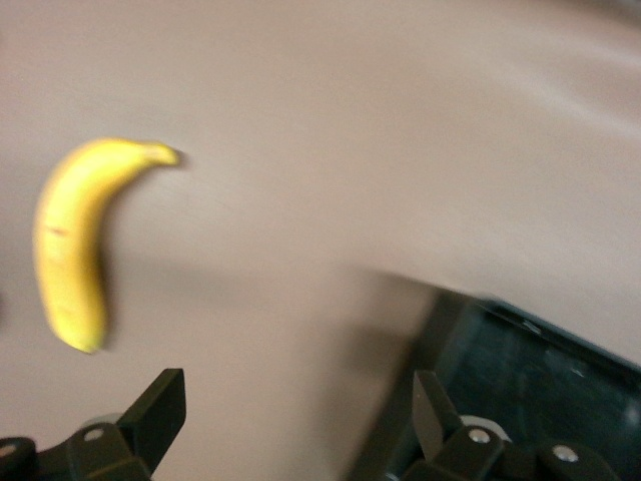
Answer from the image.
As shown by the wrist cam, the gripper reaches the banana @ x=75, y=235 in aim by moving up.
The box @ x=541, y=391 is positioned to the gripper's right.
The along-axis distance from the fingertips to the box @ x=541, y=391 works out to 18.2 centimeters.
In the pointing direction, the distance still to close between the jaws and the banana @ x=75, y=235 is 16.0 centimeters.
